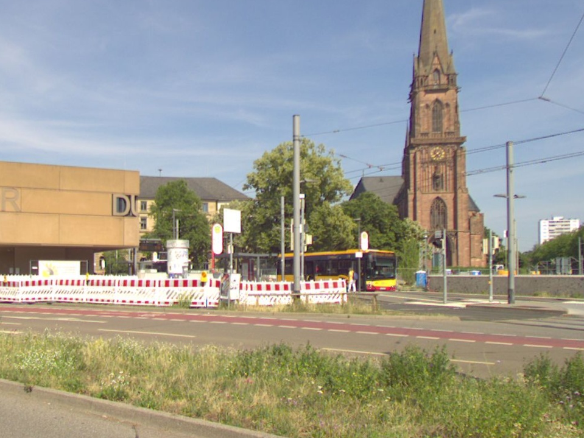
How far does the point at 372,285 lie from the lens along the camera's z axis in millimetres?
41809

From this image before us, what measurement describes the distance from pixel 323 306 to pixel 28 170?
2099 cm

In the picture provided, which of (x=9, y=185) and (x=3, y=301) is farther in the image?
(x=9, y=185)

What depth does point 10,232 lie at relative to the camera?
32.9 m

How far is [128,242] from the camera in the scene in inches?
1447

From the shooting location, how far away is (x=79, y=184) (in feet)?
116

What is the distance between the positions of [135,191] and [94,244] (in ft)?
13.8

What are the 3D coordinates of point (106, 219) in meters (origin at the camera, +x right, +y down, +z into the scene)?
(-11.39, -0.01, 36.11)

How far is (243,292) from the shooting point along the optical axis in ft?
72.7

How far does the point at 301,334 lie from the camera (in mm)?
14468

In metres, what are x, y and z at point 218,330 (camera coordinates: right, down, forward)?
(-1.78, 2.65, 14.67)

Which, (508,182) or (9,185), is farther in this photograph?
(9,185)

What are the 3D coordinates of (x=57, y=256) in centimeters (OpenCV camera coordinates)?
(-1522, 230, 3765)

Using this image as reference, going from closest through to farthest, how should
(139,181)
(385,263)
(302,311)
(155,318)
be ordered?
(155,318) < (302,311) < (139,181) < (385,263)

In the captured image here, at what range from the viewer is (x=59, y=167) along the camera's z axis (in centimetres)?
3470

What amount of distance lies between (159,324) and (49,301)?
11200mm

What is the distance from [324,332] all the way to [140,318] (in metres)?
6.48

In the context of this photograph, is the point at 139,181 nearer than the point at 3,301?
No

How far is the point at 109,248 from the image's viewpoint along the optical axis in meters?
36.1

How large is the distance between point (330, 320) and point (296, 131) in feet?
26.3

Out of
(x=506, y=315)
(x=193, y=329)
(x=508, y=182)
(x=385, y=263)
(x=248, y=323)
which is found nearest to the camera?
(x=193, y=329)

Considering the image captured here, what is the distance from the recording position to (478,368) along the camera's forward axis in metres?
9.99

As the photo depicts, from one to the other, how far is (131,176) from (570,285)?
92.3ft
